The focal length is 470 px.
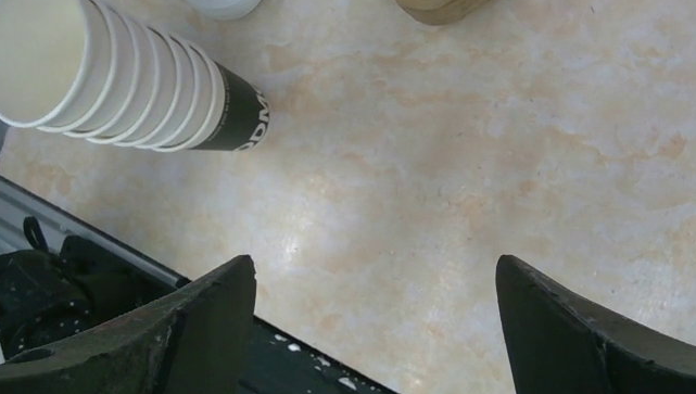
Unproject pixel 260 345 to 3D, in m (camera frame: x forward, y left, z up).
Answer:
(0.462, 0.084, -0.144)

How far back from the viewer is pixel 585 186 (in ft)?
1.18

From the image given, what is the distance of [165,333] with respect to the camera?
9.0 cm

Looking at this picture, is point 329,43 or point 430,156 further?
point 329,43

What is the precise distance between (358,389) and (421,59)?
0.987ft

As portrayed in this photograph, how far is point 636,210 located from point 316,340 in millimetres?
298

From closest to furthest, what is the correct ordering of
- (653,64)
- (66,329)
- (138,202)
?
(653,64), (66,329), (138,202)

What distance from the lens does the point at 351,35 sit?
1.434 ft

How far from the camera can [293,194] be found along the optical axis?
455 mm

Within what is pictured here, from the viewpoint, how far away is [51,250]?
565 mm

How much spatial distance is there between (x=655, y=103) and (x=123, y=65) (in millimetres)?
372

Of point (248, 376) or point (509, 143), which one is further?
point (248, 376)

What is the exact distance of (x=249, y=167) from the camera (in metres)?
0.47

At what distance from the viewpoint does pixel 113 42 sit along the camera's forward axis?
0.918 feet

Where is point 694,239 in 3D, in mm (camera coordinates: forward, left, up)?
(329, -261, -32)

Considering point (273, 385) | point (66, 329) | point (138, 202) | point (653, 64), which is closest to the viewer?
point (653, 64)

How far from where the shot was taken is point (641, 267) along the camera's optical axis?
34.2cm

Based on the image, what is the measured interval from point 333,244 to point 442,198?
110mm

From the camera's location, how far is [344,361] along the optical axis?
43.1cm

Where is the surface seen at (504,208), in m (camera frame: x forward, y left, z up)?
(0.382, -0.131, -0.010)

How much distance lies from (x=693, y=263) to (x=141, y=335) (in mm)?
384

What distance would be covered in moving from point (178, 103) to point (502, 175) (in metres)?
0.25

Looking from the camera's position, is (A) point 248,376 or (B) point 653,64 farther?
(A) point 248,376
